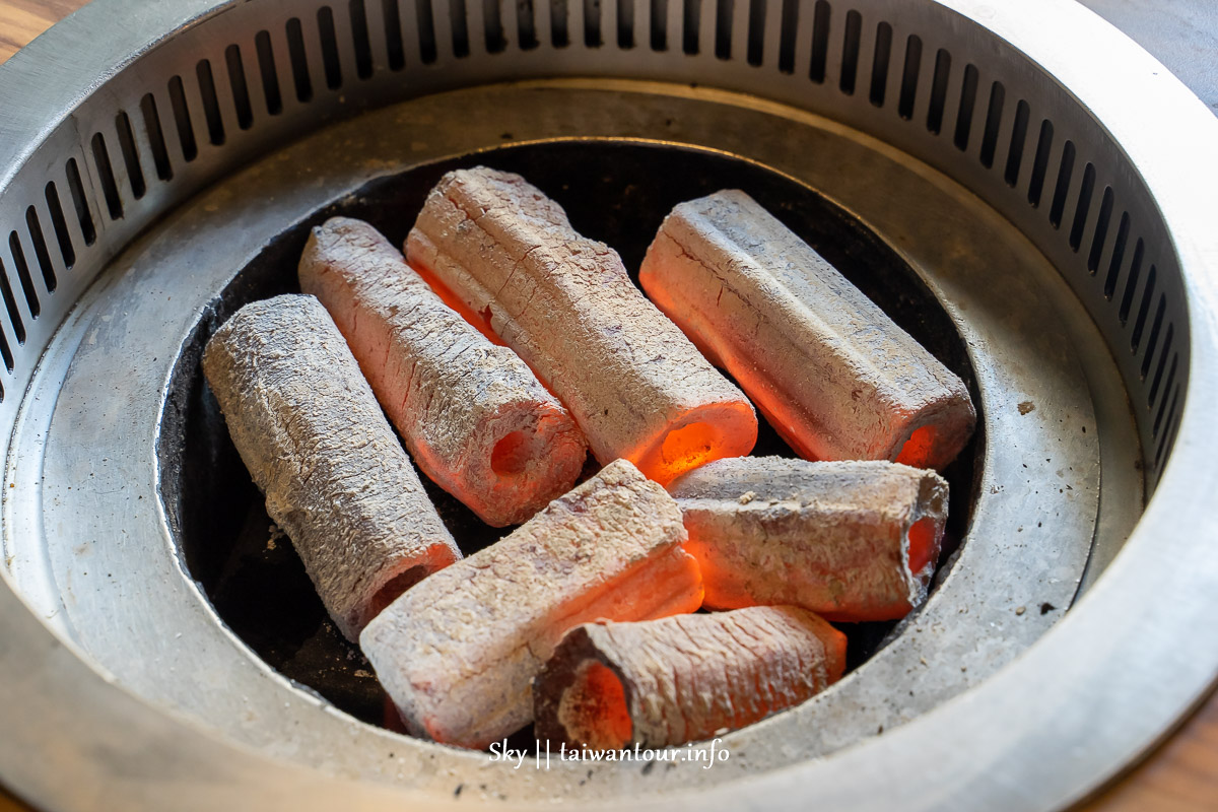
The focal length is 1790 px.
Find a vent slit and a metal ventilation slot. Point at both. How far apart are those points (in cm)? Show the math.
Vent slit: at (1040, 163), depth ~ 48.6 cm
Metal ventilation slot: at (1062, 185), depth ~ 48.1 cm
Offset in the image plane ~ 0.8 cm
Depth offset = 48.6 - 48.1 = 0.5 cm
Total distance = sqrt(offset in the image plane**2 + depth offset**2) = sqrt(0.8**2 + 0.5**2) = 0.9 cm
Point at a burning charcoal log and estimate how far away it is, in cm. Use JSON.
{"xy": [580, 325], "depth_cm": 47.2}
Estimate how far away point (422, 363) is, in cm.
47.4
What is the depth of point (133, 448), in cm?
45.0
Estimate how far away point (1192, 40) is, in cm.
50.2
